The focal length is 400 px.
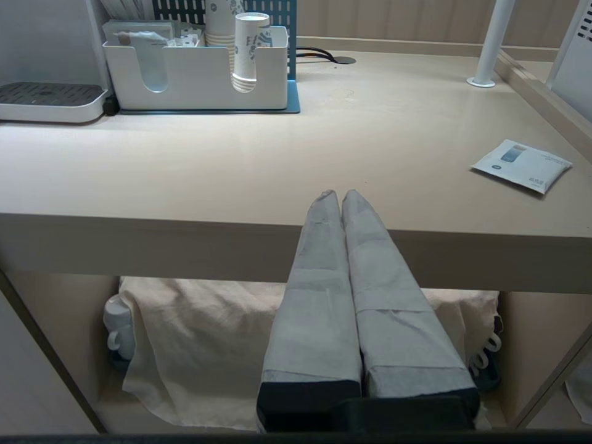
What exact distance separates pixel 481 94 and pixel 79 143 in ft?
2.353

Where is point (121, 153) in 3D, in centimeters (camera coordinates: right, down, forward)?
(-24.6, -9.6, 56.8)

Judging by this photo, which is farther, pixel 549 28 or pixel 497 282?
pixel 549 28

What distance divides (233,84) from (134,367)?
0.574m

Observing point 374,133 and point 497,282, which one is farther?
point 374,133

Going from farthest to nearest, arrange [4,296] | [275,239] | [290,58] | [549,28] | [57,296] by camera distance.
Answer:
[549,28], [290,58], [57,296], [4,296], [275,239]

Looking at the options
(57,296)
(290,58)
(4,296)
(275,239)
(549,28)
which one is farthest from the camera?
(549,28)

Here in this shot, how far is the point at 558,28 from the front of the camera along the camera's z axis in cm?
94.8

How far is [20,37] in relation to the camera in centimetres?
64.5

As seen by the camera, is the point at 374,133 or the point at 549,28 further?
the point at 549,28

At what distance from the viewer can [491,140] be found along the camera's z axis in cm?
62.6

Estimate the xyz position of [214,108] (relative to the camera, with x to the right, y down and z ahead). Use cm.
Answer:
(-13.6, -19.0, 67.6)

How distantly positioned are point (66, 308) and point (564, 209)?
754 millimetres

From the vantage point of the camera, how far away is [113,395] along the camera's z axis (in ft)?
2.634

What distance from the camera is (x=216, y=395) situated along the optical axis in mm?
799

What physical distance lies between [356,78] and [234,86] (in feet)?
0.978

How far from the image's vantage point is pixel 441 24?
0.963 meters

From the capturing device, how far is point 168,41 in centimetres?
62.2

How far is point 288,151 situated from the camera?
58.0 cm

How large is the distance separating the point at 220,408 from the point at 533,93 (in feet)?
2.804

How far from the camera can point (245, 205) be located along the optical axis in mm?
475

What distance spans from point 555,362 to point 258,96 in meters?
0.655

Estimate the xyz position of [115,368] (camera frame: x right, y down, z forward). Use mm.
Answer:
(-371, 300, 823)
